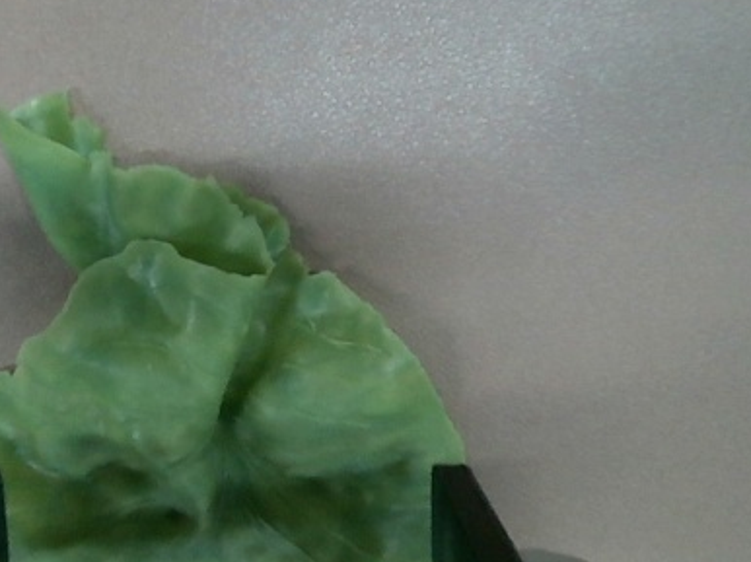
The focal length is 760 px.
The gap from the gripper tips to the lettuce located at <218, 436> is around 0.9cm.
